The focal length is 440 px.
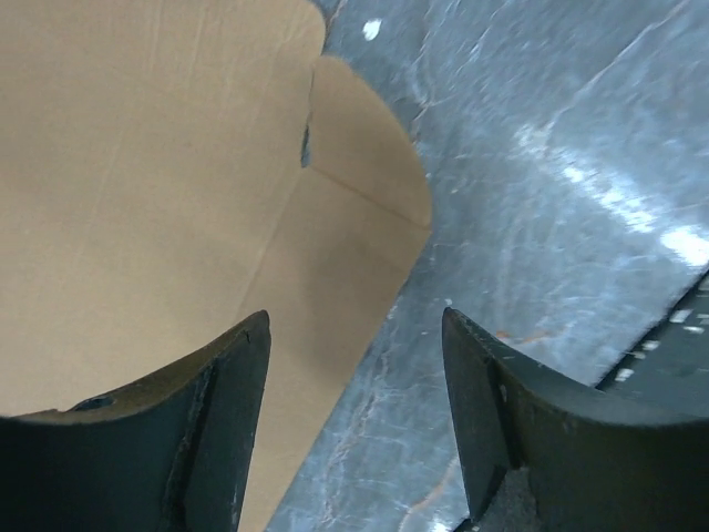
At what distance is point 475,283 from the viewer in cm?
17.1

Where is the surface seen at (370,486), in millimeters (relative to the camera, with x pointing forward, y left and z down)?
(194, -4, 98)

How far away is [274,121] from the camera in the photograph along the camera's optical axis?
181 mm

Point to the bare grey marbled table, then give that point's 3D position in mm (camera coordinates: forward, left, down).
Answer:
(554, 167), at (158, -71, -36)

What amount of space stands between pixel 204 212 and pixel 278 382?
0.08 m

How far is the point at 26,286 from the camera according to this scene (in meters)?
0.23

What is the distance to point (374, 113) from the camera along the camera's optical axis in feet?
0.56

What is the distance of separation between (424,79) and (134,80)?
0.13 m

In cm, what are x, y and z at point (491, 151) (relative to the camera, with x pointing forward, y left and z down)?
(16.3, -4.9, -4.3)

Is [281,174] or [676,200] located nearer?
[676,200]

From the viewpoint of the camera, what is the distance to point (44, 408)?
235 millimetres

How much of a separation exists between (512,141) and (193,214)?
0.455 ft

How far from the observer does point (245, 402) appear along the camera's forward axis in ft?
0.39

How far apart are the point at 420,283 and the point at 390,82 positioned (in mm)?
79

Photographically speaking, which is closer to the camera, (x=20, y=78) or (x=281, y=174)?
(x=281, y=174)

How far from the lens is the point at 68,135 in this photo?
206mm

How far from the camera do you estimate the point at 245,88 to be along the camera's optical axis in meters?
0.18

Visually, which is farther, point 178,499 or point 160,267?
point 160,267
